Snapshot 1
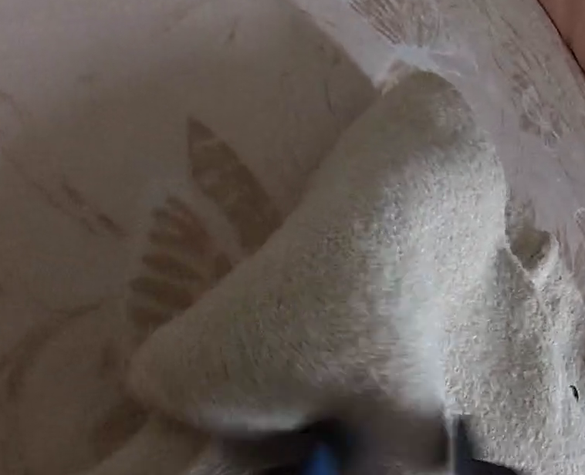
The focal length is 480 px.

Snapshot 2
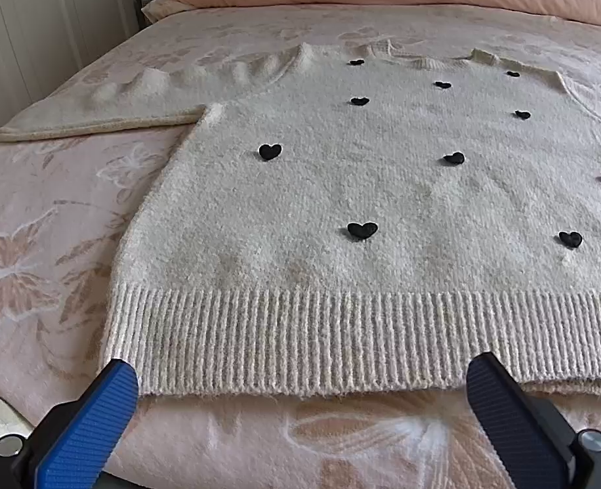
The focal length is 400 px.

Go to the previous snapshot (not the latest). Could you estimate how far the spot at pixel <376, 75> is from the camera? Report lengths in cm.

About 25.4 cm.

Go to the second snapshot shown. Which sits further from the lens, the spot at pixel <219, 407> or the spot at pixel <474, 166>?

The spot at pixel <474, 166>.

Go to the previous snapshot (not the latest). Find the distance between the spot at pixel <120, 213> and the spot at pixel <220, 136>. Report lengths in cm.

About 5.3 cm.

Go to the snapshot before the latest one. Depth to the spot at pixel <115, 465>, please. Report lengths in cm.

About 11.2 cm.

